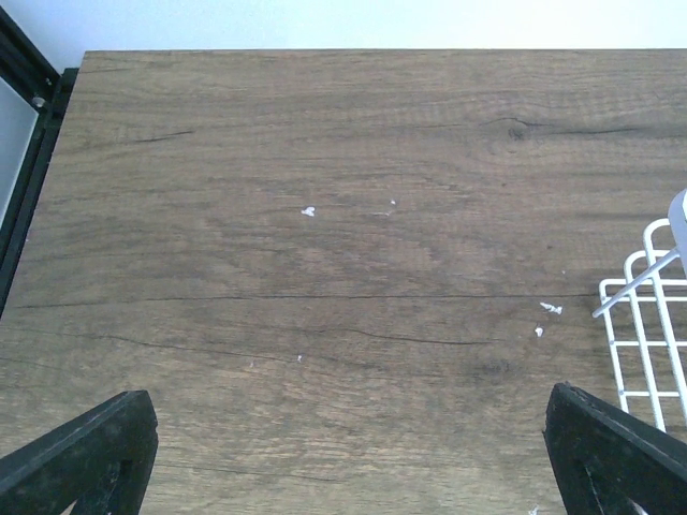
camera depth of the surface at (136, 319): 289 mm.
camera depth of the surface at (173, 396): 270 mm.
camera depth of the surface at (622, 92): 351 mm.
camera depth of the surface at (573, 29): 353 mm.
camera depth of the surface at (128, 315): 290 mm.
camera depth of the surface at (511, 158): 330 mm.
